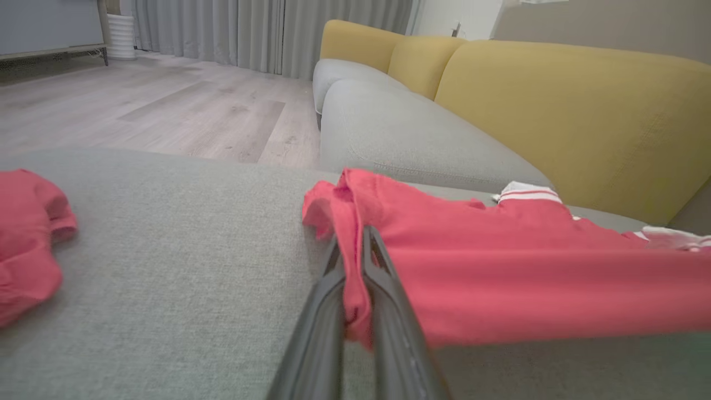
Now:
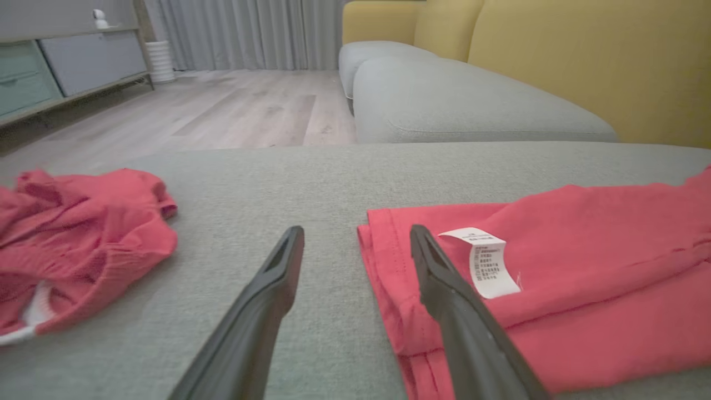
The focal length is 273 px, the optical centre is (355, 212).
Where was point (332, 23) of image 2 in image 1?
[312, 36]
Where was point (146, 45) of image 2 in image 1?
[108, 17]
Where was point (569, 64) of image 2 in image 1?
[522, 121]
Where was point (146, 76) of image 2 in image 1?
[102, 50]
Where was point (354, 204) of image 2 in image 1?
[293, 249]
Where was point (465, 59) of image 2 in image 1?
[433, 97]
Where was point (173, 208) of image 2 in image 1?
[70, 230]
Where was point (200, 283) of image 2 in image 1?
[79, 340]
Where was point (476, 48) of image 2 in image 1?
[444, 88]
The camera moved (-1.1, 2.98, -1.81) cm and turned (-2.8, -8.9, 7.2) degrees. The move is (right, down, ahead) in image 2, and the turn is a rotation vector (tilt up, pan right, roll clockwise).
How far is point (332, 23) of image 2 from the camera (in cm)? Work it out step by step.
In image 1: (312, 36)
Lens distortion: small
Without the rotation = (312, 36) rotated by (2.8, 8.9, -7.2) degrees = (331, 24)
Parallax in x = 331 - 332 = -1 px, too small to triangulate
Depth ≈ 303.5 cm
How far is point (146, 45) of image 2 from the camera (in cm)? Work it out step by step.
In image 1: (108, 17)
Lens distortion: too large to triangulate
Depth ≈ 226.8 cm
